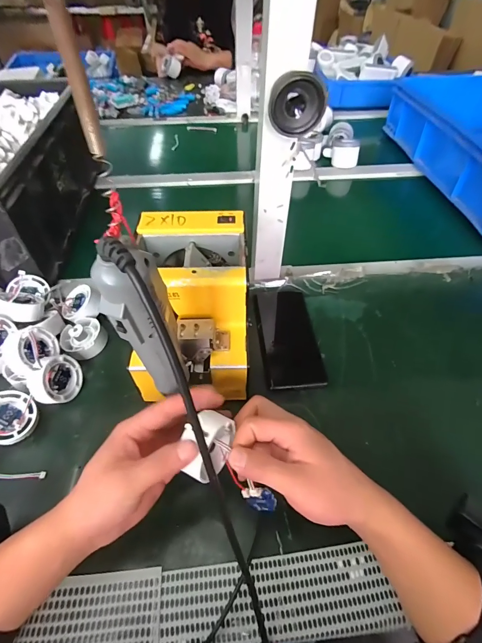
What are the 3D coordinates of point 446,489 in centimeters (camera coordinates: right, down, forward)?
(20.0, 16.3, 32.9)

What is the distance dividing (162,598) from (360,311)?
0.41 meters

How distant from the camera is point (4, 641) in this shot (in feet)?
0.81

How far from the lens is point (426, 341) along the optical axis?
17.94 inches

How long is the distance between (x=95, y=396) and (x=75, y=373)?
0.04 metres

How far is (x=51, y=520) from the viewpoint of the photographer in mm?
254

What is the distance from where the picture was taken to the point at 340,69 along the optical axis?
106.5 centimetres

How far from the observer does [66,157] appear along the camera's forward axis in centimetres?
61.9

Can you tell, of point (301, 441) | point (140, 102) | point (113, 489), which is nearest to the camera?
point (113, 489)

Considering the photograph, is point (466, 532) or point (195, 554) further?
point (195, 554)

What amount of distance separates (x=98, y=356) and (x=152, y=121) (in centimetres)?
84.1

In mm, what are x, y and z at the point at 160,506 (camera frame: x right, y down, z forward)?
(-78, 181, 332)

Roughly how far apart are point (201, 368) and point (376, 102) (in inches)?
38.88

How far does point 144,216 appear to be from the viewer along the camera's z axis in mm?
397

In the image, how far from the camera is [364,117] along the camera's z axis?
96.9cm

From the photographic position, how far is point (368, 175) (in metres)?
0.77

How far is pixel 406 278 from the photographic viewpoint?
522 mm

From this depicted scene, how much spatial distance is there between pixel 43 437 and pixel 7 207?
0.28 m

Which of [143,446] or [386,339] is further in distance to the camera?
[386,339]

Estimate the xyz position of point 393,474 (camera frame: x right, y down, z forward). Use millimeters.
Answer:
(156, 157, 347)

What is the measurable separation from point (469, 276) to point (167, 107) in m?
0.95

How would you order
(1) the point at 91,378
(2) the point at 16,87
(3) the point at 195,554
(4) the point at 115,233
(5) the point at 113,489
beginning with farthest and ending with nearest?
(2) the point at 16,87 > (1) the point at 91,378 > (3) the point at 195,554 > (5) the point at 113,489 > (4) the point at 115,233

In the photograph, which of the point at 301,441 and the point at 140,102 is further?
the point at 140,102
